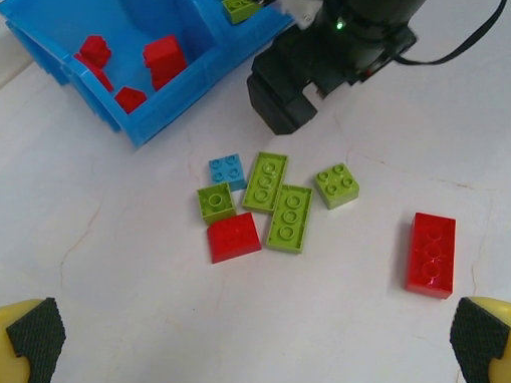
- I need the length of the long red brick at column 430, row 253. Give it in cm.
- I make the long red brick at column 430, row 253 about 6.6 centimeters.
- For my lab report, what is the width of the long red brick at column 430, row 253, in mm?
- Just about 35 millimeters.
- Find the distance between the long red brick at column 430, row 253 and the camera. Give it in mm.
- Looks like 318 millimeters.
